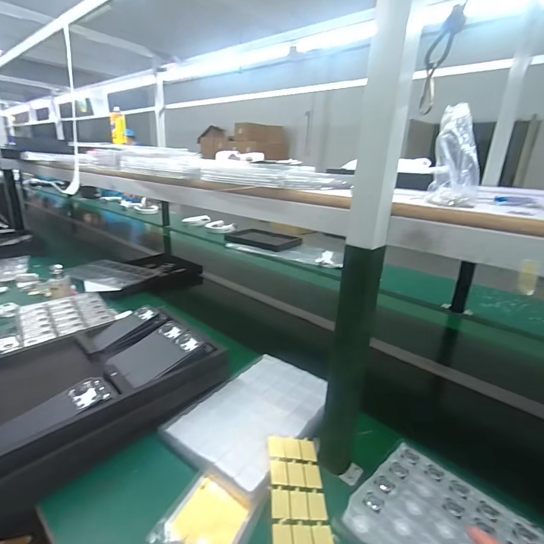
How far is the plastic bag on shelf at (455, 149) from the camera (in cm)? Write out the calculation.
Opposite edges: (466, 103), (449, 207)
Actual size ≈ 14.6 cm
Apparent size = √((466 - 449)² + (207 - 103)²) = 105 px
Focal length ≈ 320 px
Distance from the camera = focal length · actual size / apparent size = 320 · 14.6 / 105 = 44.5 cm
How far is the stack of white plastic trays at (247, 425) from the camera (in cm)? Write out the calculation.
Opposite edges: (296, 367), (200, 470)
Actual size ≈ 28.2 cm
Apparent size = √((296 - 200)² + (470 - 367)²) = 141 px
Distance from the camera = focal length · actual size / apparent size = 320 · 28.2 / 141 = 64.0 cm
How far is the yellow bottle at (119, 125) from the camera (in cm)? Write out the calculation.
Opposite edges: (116, 106), (120, 145)
Actual size ≈ 19.9 cm
Apparent size = √((120 - 116)² + (145 - 106)²) = 39 px
Distance from the camera = focal length · actual size / apparent size = 320 · 19.9 / 39 = 163.3 cm
